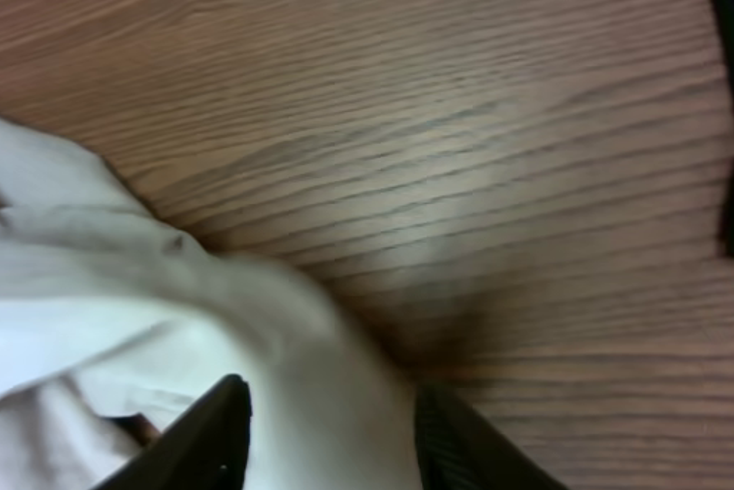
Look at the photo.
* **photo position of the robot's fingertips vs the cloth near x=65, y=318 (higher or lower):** lower
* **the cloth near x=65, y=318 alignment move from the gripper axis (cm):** left 13.1 / down 6.3
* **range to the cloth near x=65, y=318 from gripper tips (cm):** 18.7
